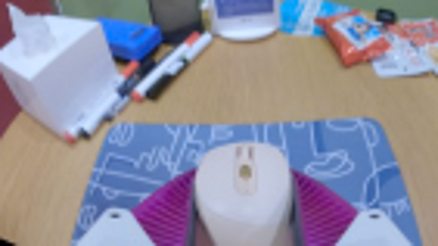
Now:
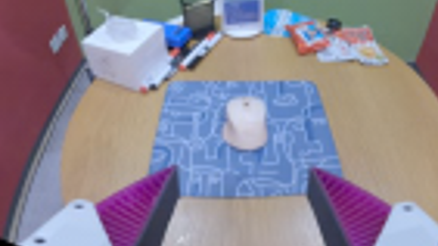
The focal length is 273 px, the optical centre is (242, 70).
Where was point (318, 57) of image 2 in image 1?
[375, 70]
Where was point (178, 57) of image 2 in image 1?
[134, 78]
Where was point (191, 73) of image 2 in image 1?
[151, 106]
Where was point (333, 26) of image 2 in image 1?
[386, 19]
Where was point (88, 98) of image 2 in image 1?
[6, 141]
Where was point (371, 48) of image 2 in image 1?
out of view
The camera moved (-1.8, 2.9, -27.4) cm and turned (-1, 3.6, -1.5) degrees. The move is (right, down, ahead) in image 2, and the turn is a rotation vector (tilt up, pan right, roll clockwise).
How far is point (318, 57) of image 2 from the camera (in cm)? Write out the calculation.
Match in image 1: (375, 70)
Lens distortion: too large to triangulate
Depth by eye ≈ 63.0 cm
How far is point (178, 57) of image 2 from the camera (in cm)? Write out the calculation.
Match in image 1: (134, 78)
Lens distortion: too large to triangulate
Depth by eye ≈ 59.5 cm
